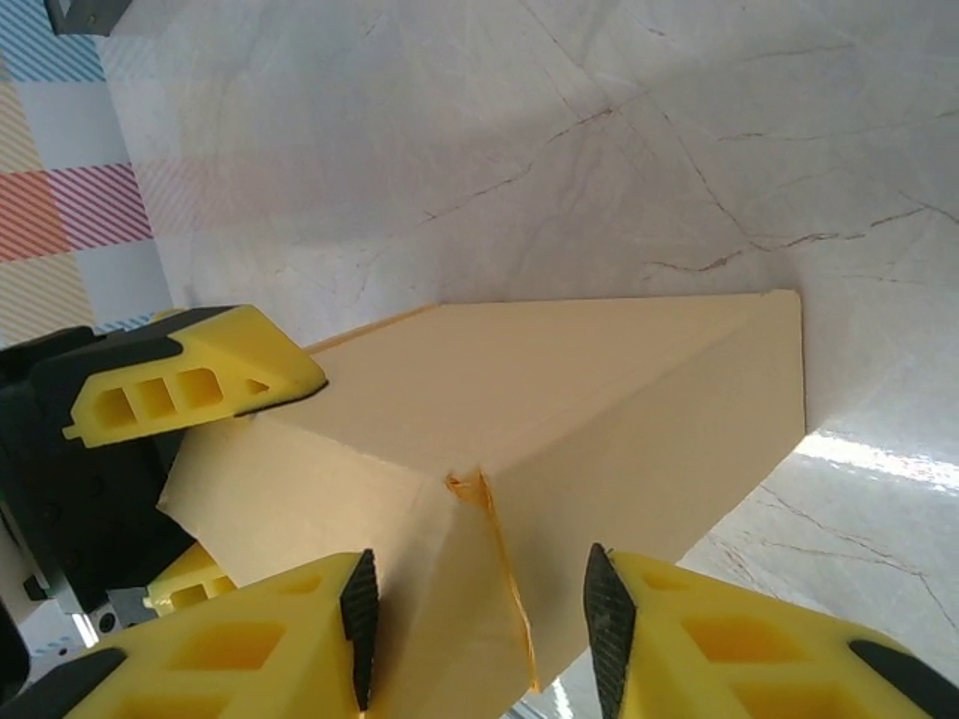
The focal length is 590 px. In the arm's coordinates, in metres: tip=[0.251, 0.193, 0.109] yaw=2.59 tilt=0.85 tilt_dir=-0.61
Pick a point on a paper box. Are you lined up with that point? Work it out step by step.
Paper box: pixel (481, 441)
Where the gripper would land if lowered vertically: (482, 583)
Offset right in the picture ≈ -0.012 m
Offset up in the picture ≈ 0.016 m
Picture right, in the arm's axes = (cos(yaw), sin(yaw)) = (cos(2.59), sin(2.59)) = (-0.852, 0.524)
Picture up, in the arm's axes = (-sin(yaw), cos(yaw)) = (-0.524, -0.852)
Move = offset right × picture right + offset up × picture up = -0.012 × (-0.852, 0.524) + 0.016 × (-0.524, -0.852) = (0.002, -0.020) m
Goal = tip + move = (0.251, 0.193) + (0.002, -0.020) = (0.253, 0.173) m
Distance to move = √(0.002² + (-0.020)²) = 0.02010 m
Lined up (within 0.02 m)? 0.02010 ≥ 0.02, so no
